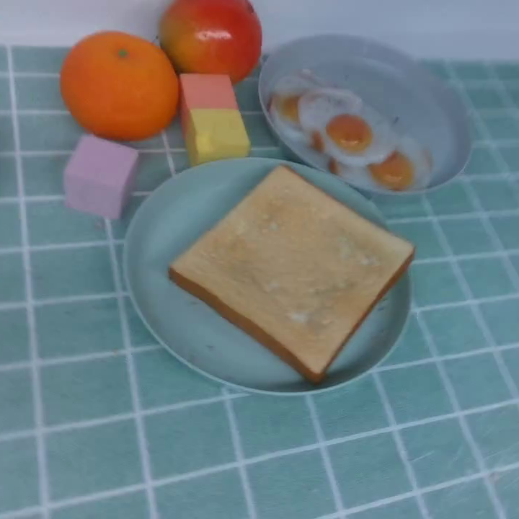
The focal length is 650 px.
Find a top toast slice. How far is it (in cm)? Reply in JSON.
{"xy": [293, 267], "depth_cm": 42.4}
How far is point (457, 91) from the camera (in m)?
0.68
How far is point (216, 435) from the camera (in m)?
0.37
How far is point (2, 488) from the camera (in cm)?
32.1
